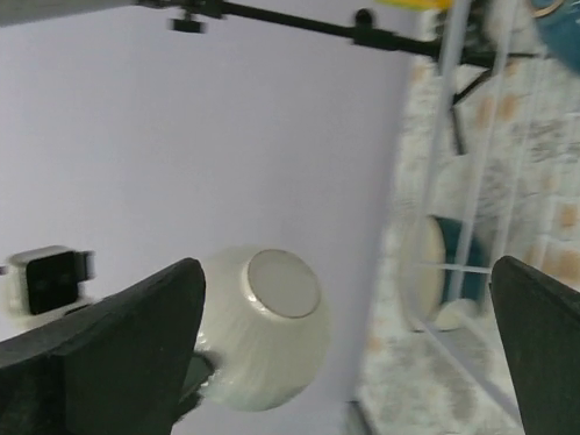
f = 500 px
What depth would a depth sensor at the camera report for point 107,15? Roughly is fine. About 71 cm.
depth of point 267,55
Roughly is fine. About 74 cm.
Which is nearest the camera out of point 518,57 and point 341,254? Point 518,57.
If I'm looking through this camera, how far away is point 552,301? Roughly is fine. About 10 cm.
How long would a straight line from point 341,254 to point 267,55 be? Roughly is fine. About 33 cm.
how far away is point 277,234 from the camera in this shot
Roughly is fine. About 80 cm.
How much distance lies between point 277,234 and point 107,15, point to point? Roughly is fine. About 39 cm.
